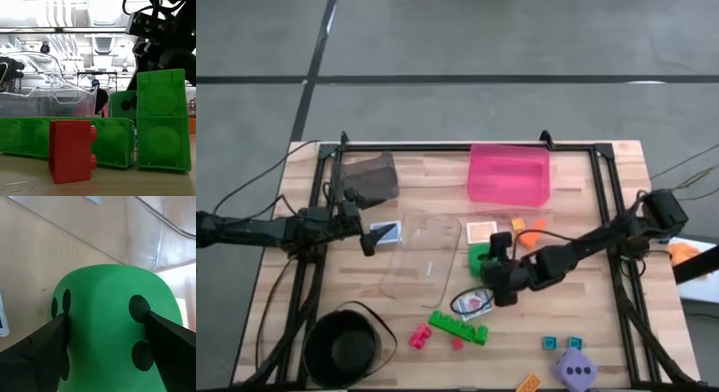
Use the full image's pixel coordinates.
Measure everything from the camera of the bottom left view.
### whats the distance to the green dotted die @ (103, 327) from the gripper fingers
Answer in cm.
1.9 cm.

